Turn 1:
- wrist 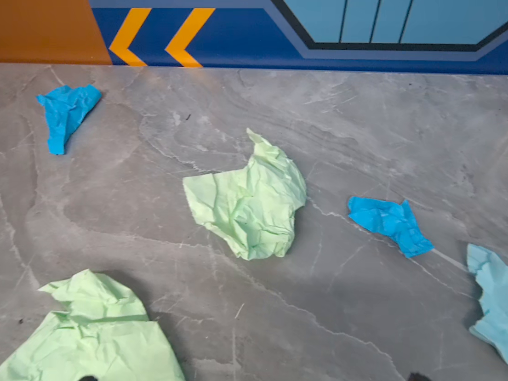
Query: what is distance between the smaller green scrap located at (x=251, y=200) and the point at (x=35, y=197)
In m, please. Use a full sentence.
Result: The estimated distance from the point at (x=35, y=197) to the smaller green scrap located at (x=251, y=200) is 0.208m.
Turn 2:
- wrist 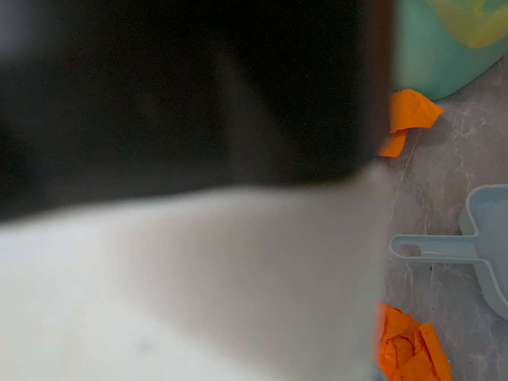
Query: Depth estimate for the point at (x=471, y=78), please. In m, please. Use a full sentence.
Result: The point at (x=471, y=78) sits 0.374m from the camera.
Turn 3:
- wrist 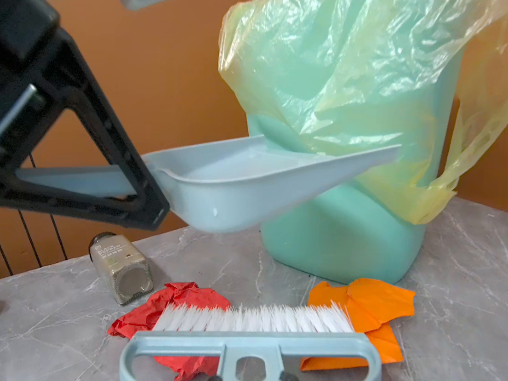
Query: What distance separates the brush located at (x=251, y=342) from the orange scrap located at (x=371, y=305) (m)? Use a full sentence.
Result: The direct distance between the brush located at (x=251, y=342) and the orange scrap located at (x=371, y=305) works out to 0.194m.
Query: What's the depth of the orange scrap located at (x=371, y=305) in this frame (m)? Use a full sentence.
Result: The orange scrap located at (x=371, y=305) has a depth from the camera of 0.264m.
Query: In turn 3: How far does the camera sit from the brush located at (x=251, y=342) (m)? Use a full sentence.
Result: The camera sees the brush located at (x=251, y=342) at a depth of 0.105m.
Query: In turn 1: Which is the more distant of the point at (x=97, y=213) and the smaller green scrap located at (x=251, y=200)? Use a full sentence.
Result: Ranking the point at (x=97, y=213) and the smaller green scrap located at (x=251, y=200) by depth, the farther comes out as the point at (x=97, y=213).
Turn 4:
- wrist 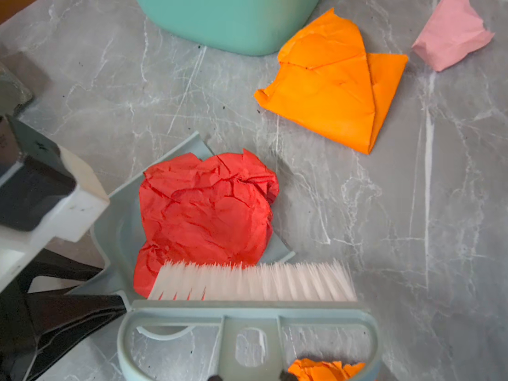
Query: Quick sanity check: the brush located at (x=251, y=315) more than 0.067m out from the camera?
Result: Yes.
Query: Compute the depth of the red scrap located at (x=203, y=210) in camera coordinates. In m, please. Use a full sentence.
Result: Along the camera's viewing axis, the red scrap located at (x=203, y=210) is 0.224m out.
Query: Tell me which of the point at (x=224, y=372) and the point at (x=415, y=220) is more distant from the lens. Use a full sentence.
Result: Seen from the camera, of the point at (x=224, y=372) and the point at (x=415, y=220) the further one is the point at (x=415, y=220).
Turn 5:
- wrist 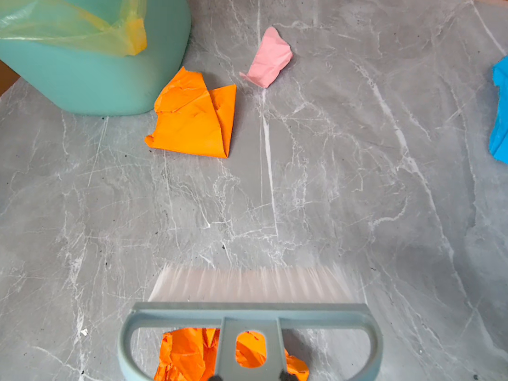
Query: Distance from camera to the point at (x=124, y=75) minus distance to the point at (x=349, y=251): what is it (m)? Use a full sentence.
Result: Seen from the camera, the point at (x=124, y=75) lies further off than the point at (x=349, y=251) by about 0.079m.
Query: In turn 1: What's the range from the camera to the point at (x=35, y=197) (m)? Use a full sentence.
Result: The point at (x=35, y=197) is at a depth of 0.287m.
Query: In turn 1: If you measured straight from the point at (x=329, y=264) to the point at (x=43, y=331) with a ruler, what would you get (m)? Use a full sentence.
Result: Measured in 3D, the distance from the point at (x=329, y=264) to the point at (x=43, y=331) is 0.196m.
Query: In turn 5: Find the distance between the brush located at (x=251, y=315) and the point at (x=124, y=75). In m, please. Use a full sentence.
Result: The point at (x=124, y=75) lies at a distance from the brush located at (x=251, y=315) of about 0.306m.
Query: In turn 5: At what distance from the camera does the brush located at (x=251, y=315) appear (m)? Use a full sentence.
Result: The distance between the lens and the brush located at (x=251, y=315) is 0.124m.
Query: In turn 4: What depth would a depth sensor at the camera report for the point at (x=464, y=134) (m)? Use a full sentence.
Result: The point at (x=464, y=134) has a depth from the camera of 0.243m.
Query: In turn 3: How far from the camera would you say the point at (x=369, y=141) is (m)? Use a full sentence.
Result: The camera is separated from the point at (x=369, y=141) by 0.235m.
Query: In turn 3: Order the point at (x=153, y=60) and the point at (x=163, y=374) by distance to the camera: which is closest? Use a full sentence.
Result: Comparing how far the point at (x=153, y=60) and the point at (x=163, y=374) are from the camera, the nearer is the point at (x=163, y=374).
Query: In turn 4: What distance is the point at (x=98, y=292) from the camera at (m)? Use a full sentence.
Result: The camera is separated from the point at (x=98, y=292) by 0.220m.
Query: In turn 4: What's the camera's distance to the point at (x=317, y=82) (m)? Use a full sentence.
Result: The distance from the camera to the point at (x=317, y=82) is 0.258m.
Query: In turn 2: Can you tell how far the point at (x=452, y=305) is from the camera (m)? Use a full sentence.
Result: Measured from the camera, the point at (x=452, y=305) is 0.260m away.
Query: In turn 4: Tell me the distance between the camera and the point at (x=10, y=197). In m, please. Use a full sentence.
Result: The distance between the lens and the point at (x=10, y=197) is 0.115m.
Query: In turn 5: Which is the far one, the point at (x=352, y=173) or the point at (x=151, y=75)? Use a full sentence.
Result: From the camera's viewpoint, the farther of the point at (x=352, y=173) and the point at (x=151, y=75) is the point at (x=151, y=75).
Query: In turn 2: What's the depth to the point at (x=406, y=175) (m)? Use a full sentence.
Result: The scene depth at the point at (x=406, y=175) is 0.337m.
